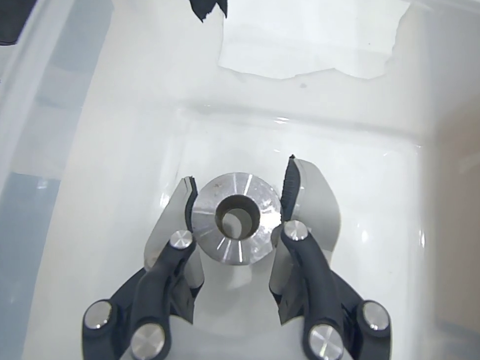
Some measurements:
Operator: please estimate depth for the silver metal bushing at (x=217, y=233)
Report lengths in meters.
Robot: ~0.097 m
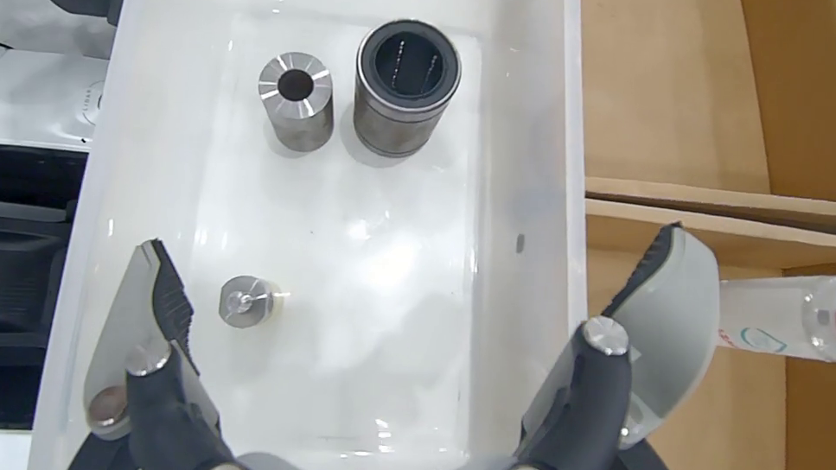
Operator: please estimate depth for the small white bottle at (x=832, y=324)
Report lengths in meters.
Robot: ~0.165 m
